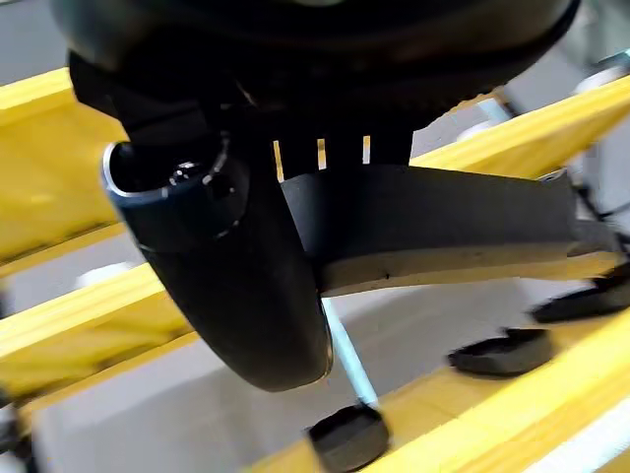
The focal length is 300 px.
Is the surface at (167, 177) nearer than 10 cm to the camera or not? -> yes
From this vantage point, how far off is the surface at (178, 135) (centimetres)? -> 6.1 cm
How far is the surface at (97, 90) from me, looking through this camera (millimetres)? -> 57 mm
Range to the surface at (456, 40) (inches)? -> 1.8 in
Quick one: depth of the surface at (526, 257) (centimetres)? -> 15.9 cm
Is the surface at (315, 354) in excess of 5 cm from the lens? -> yes
